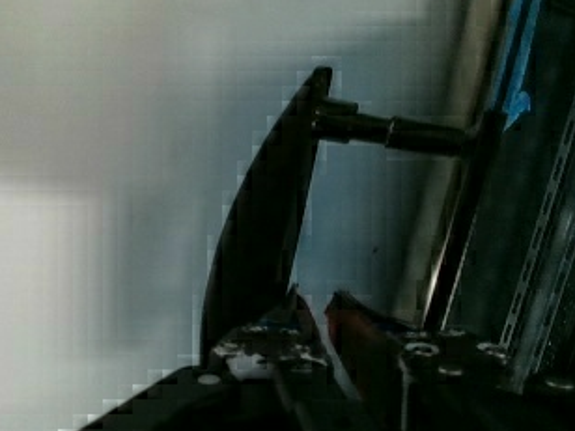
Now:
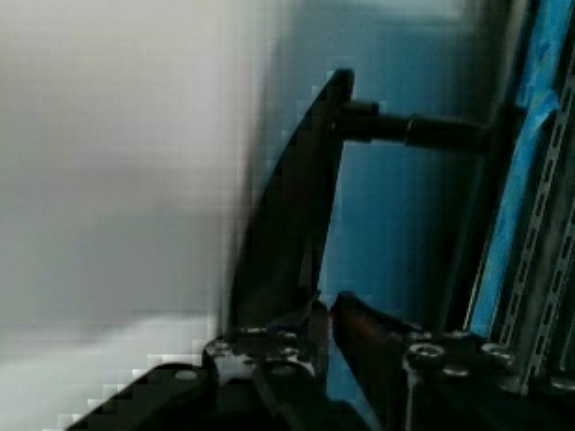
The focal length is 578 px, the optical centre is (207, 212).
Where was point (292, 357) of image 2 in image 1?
on the gripper
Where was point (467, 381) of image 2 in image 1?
on the gripper
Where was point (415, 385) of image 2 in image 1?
on the gripper
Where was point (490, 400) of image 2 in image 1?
on the gripper
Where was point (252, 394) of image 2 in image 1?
on the gripper
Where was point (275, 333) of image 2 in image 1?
on the gripper
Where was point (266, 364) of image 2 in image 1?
on the gripper
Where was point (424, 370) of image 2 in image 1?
on the gripper
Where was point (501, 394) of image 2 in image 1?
on the gripper
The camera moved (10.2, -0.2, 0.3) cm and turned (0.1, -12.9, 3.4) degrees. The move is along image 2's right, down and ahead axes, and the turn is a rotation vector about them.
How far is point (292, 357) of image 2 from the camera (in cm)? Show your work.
In image 1: it moves with the camera, so can't triangulate
Depth by eye ≈ 11.7 cm
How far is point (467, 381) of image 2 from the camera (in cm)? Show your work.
In image 1: it moves with the camera, so can't triangulate
Depth by eye ≈ 11.0 cm
